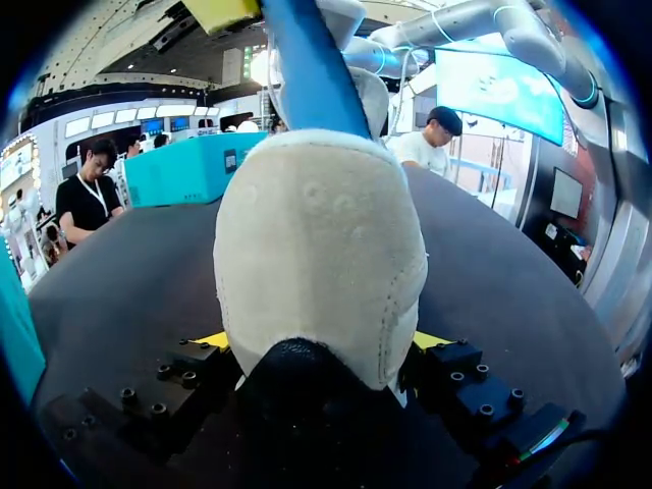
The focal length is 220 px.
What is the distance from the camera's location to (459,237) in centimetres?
26.9

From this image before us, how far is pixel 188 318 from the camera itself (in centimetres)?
14.2

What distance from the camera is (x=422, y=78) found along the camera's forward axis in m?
3.989

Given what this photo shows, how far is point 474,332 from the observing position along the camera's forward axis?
12.9 cm

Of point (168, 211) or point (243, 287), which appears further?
point (168, 211)

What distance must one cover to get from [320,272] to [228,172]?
47.9 centimetres

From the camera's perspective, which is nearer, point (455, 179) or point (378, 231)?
point (378, 231)

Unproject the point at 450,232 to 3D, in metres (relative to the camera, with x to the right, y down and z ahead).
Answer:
(0.189, -0.025, 0.282)

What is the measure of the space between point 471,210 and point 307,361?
0.479 m

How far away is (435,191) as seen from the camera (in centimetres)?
50.4

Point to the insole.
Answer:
(311, 72)

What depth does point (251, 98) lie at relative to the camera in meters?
4.899

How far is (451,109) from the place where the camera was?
98.1 cm

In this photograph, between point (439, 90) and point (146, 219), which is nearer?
point (146, 219)

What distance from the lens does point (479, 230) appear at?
11.65 inches

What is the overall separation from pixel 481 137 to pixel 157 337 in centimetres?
442.1

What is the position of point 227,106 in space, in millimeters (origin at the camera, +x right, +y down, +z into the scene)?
(-2913, -4324, 4996)

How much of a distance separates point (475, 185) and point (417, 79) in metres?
4.294
